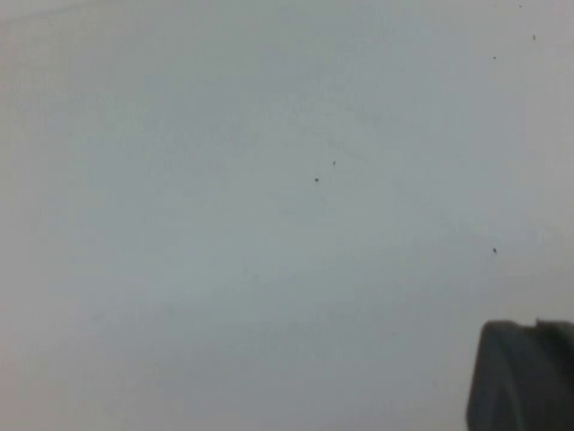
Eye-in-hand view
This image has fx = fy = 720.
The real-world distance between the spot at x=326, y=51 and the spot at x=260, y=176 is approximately 114 millimetres.
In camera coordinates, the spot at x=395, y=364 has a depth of 279 millimetres.
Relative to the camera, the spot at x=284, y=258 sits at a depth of 330 millimetres.
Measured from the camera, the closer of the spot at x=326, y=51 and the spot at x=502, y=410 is the spot at x=502, y=410.
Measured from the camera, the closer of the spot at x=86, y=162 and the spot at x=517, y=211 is the spot at x=517, y=211.
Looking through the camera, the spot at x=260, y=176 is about 374 millimetres away.
